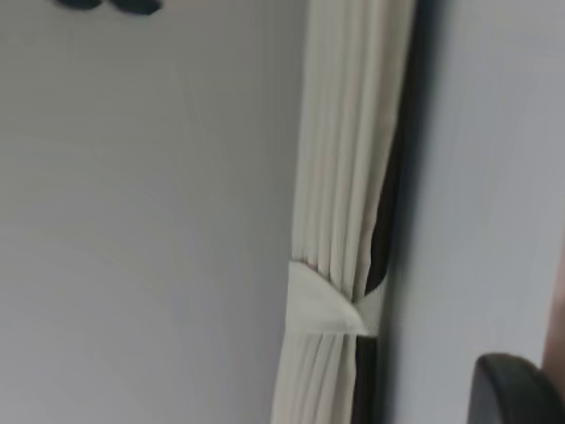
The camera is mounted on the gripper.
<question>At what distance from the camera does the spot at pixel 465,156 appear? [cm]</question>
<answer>It's roughly 94.7 centimeters from the lens.</answer>
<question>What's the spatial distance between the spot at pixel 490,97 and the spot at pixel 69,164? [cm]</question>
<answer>It comes to 78.7 centimeters.</answer>
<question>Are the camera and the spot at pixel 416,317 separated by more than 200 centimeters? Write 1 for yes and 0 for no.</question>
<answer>0</answer>
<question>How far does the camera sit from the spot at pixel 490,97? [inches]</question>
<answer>Approximately 34.7 inches.</answer>
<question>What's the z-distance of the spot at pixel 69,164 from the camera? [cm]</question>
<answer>About 139.7 centimeters from the camera.</answer>
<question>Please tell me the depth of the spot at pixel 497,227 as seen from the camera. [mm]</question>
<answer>Depth: 848 millimeters.</answer>
